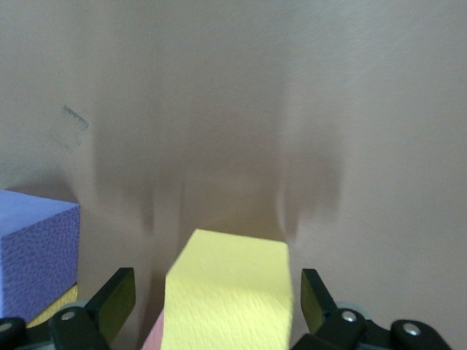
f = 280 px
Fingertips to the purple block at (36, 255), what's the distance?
Distance is 11 cm.

